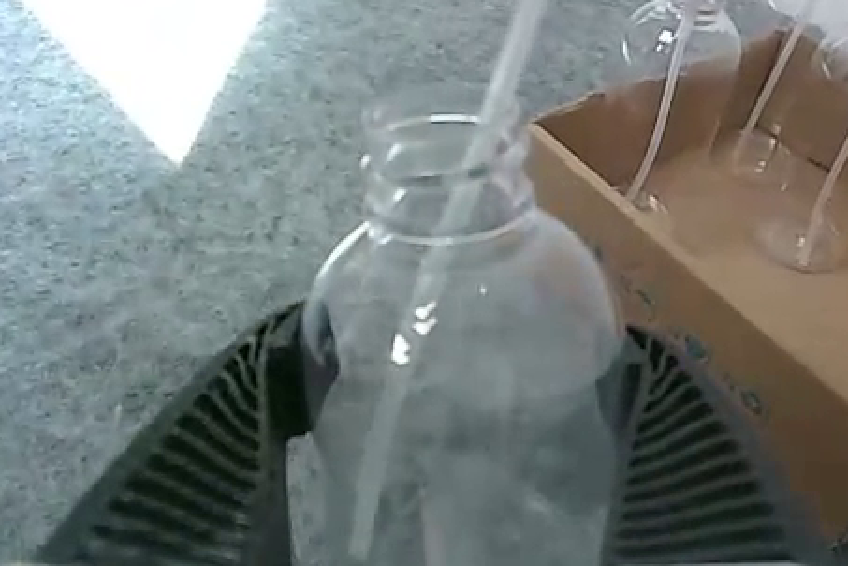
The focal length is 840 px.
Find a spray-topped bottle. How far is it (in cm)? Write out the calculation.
Pixel: (682, 30)
Endpoints: (631, 17), (740, 55)
Span in pixels = √((740 - 631)² + (55 - 17)²) = 115 px
True span ≈ 4.1 cm
Depth = focal length · true span / span in pixels = 840 · 4.1 / 115 = 29.9 cm
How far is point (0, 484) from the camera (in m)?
0.25
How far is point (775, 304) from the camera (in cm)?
33.4
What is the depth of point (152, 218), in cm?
33.5
